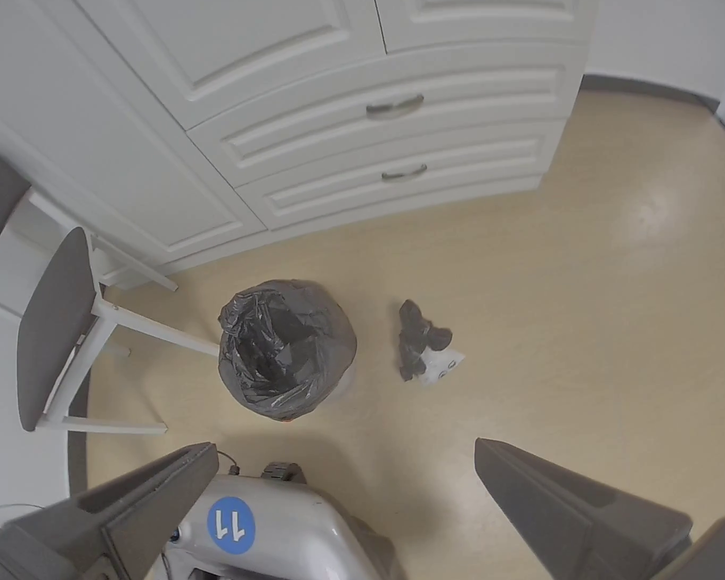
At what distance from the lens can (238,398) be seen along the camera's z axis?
0.418m

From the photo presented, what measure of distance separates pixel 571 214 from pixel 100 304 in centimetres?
114.7

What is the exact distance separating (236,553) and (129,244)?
2.886 ft

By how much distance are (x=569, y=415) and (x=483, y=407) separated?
0.207 metres

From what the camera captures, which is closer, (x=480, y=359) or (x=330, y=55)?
(x=330, y=55)

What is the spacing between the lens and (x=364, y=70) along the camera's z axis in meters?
0.405

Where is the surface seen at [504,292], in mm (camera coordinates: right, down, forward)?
(350, 2, 641)

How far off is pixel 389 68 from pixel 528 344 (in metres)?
0.628

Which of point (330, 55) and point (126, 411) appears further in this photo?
point (126, 411)

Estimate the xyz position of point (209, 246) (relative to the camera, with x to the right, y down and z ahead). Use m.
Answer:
(-0.482, -0.144, 0.791)

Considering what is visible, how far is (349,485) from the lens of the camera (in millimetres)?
537

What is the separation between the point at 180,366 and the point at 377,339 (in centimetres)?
63.4

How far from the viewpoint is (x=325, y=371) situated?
0.405m

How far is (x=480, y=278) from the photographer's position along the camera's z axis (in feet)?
2.191

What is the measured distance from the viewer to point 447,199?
2.460 feet

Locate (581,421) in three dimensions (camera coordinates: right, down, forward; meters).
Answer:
(0.500, 0.284, 0.489)

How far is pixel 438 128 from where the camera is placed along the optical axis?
0.527m

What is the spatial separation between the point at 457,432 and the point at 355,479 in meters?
0.253

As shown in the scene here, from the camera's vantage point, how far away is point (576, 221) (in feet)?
2.205

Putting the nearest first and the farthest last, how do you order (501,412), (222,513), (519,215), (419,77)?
(222,513)
(419,77)
(501,412)
(519,215)

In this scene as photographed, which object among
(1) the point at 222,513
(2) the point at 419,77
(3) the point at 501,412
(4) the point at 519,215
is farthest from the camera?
(4) the point at 519,215

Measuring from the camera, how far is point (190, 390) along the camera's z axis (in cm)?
70.8

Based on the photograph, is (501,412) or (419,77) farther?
(501,412)
